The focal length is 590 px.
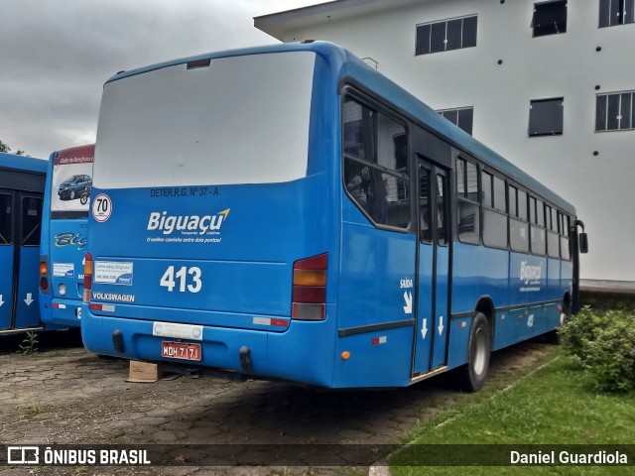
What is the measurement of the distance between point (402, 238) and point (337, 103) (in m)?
1.45

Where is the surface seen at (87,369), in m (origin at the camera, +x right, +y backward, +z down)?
(-3.14, -8.08, 1.79)

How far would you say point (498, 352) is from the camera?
11219 mm

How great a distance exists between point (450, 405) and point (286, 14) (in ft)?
68.3

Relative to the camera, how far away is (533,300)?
10.1 m

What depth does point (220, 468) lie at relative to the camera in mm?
4445

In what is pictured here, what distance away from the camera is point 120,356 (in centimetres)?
523

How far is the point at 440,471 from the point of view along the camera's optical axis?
4180 mm

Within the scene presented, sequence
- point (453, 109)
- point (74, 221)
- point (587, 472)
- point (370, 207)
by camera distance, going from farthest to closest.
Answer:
point (453, 109)
point (74, 221)
point (370, 207)
point (587, 472)

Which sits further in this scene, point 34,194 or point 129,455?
point 34,194

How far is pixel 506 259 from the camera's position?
854cm

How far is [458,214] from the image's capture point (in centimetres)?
682

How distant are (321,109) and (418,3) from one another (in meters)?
19.7

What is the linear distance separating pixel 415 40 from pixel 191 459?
20.5 m

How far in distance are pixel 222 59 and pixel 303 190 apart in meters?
1.43

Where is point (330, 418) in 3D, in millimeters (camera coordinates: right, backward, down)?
(134, -5898, 1805)

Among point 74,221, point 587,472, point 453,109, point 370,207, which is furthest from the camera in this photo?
point 453,109

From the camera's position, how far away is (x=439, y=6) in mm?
21906

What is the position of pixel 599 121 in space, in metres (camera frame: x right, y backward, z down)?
(9.07, -19.02, -3.75)

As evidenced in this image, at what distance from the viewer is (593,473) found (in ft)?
13.5

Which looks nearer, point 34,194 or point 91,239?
point 91,239

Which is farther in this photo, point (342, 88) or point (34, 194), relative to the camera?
point (34, 194)

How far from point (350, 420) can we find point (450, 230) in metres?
2.32
